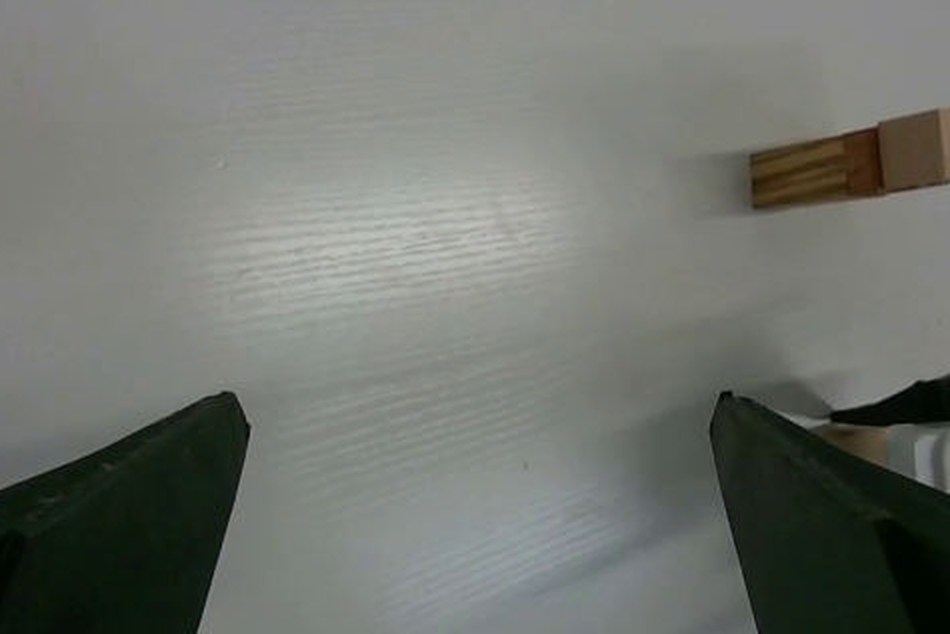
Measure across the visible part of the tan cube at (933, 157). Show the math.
Real size: about 3.0 cm
Endpoints: (926, 112), (937, 183)
Apparent size = sqrt((937 - 926)^2 + (183 - 112)^2) = 72 px
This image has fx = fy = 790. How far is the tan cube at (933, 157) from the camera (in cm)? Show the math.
Distance = focal length * real size / apparent size = 790 * 3.0 / 72 = 32.9 cm
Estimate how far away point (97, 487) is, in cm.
9.8
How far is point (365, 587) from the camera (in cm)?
30.9
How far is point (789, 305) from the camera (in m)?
0.428
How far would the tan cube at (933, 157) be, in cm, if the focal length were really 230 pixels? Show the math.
Distance = focal length * real size / apparent size = 230 * 3.0 / 72 = 9.6 cm
